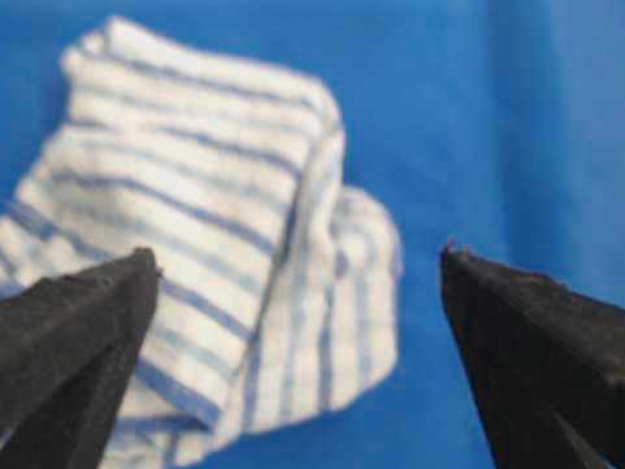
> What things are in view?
A striped cloth, a blue surface and two dark gripper fingers.
> Determine whether the spot at (589,334) is positioned at a distance of less than 8 inches from the camera. Yes or no?
Yes.
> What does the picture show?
A crumpled white cloth with blue stripes lies on a blue surface, with two dark gripper fingers reaching in from the bottom corners.
> Who's closer to the camera, the spot at (26,425) or the spot at (316,330)?
The spot at (26,425) is nearer the lens.
> In this picture, how far from the camera is the towel seen at (212,231)? No need to be exact.
Its depth is about 12 inches.
> distance from the towel seen at (212,231) to the spot at (102,320)? No need to be exact.
Approximately 7 inches.
